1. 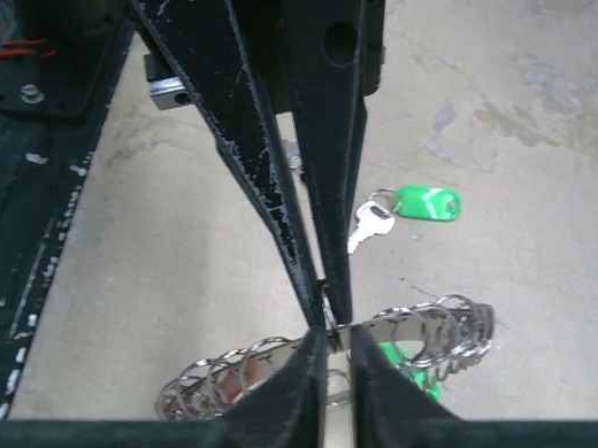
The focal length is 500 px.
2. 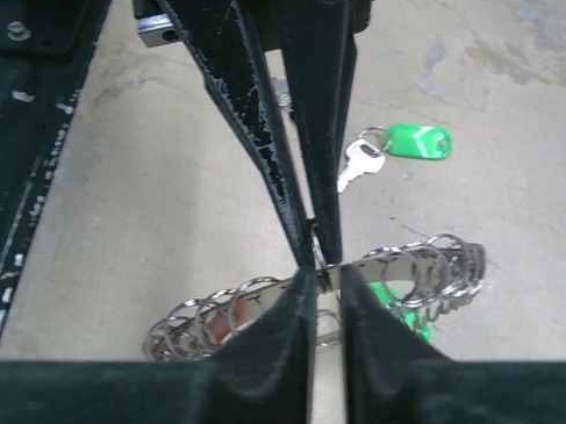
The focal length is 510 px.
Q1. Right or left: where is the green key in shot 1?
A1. right

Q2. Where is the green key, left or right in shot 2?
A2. right

